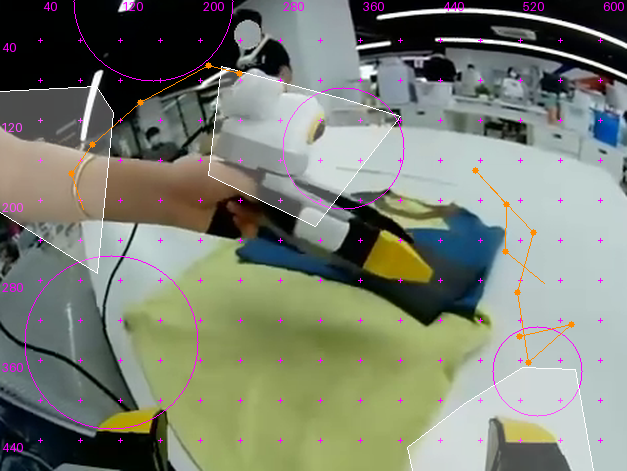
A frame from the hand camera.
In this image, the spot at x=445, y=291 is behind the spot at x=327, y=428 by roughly 3.4 inches.
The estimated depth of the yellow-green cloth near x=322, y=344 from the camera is 8.8 inches.
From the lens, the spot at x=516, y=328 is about 7.5 inches away.
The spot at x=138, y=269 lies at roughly 16.7 inches from the camera.
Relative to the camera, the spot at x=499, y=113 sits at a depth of 76.2 inches.
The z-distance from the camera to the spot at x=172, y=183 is 7.8 inches.
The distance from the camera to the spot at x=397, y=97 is 89.3 inches.
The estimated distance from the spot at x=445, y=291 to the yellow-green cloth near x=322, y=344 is 5.0 inches.
